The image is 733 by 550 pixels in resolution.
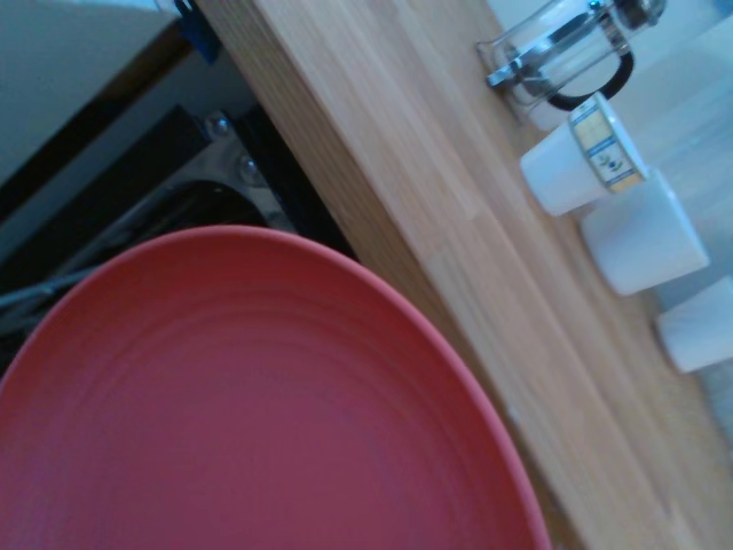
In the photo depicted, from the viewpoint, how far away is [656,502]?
1.349 feet

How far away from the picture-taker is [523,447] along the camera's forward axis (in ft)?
1.027

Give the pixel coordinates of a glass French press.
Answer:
[560,52]
